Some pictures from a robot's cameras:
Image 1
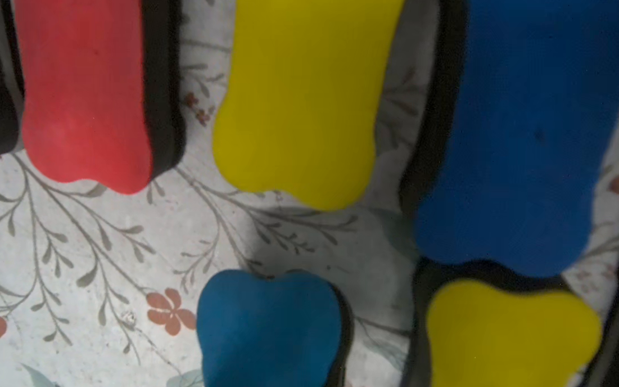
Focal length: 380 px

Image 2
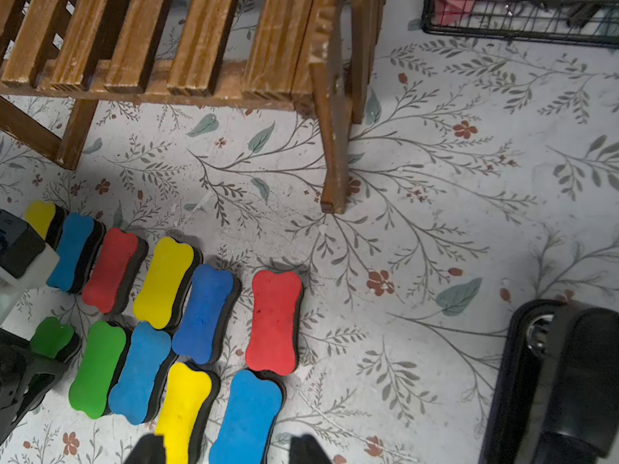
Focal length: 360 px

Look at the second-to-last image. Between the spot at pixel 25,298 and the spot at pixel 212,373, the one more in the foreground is the spot at pixel 212,373.
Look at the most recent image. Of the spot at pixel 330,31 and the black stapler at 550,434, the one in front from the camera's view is the spot at pixel 330,31.
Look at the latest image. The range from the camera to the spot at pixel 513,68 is 0.324 m.
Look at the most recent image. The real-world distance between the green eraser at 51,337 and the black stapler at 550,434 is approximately 0.357 m.
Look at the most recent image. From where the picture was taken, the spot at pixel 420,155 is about 0.312 m away.
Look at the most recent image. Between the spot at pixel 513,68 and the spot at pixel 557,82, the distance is 0.030 m.
